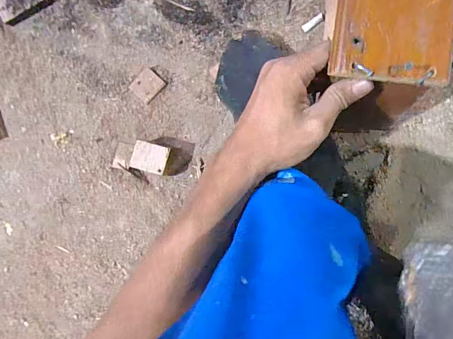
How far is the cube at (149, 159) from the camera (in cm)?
44.8
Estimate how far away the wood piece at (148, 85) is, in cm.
46.9
